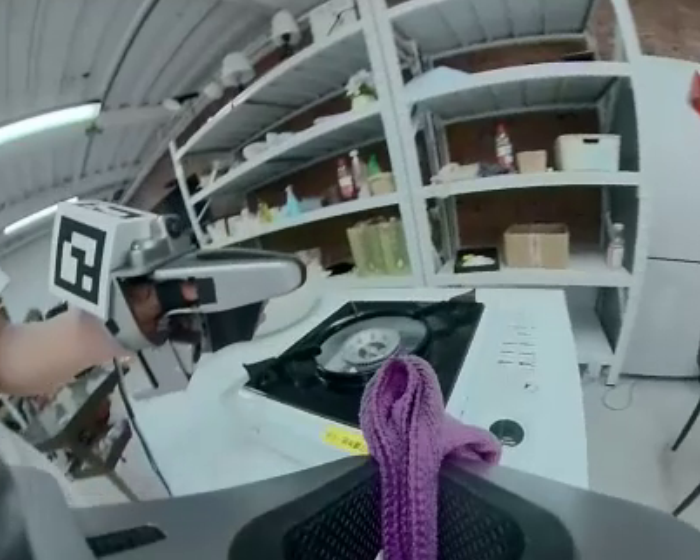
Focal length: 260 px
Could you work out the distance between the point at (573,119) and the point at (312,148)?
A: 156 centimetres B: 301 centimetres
A
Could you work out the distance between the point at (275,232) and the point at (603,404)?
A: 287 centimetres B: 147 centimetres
A
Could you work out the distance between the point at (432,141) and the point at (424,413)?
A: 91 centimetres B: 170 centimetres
B
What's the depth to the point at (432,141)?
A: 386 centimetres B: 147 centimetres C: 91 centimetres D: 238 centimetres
B
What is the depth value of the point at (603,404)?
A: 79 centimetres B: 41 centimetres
A
